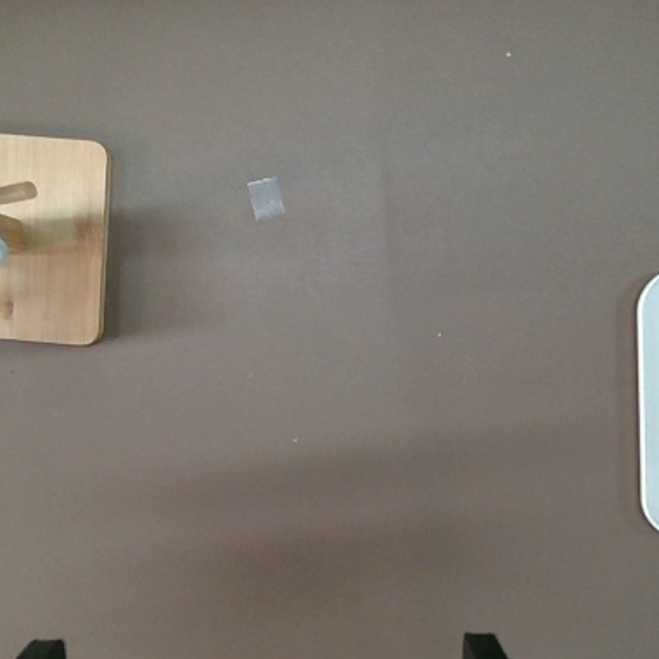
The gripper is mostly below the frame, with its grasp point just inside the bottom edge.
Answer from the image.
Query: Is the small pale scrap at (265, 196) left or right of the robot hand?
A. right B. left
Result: B
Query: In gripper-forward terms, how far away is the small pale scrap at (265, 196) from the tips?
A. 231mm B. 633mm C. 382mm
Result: C
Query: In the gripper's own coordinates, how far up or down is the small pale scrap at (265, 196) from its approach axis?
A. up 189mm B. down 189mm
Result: A
